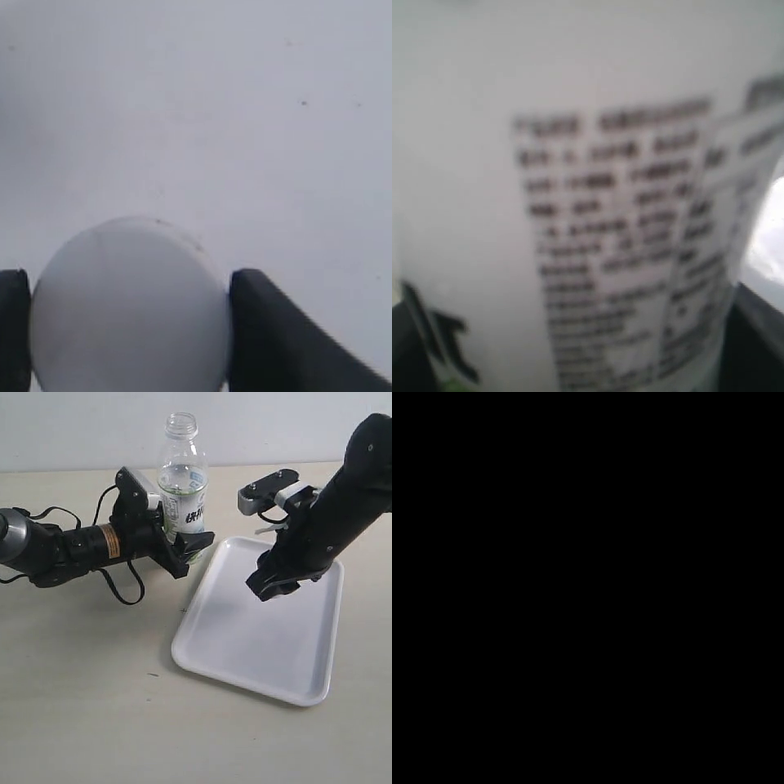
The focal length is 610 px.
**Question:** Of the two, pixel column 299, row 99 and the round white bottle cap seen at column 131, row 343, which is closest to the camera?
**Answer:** The round white bottle cap seen at column 131, row 343

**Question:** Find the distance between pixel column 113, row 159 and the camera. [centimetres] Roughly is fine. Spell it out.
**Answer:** Eighteen centimetres

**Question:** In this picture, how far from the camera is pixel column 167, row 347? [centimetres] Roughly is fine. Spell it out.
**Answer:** Nine centimetres

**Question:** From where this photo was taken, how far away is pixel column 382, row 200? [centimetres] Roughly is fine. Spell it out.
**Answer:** Nineteen centimetres

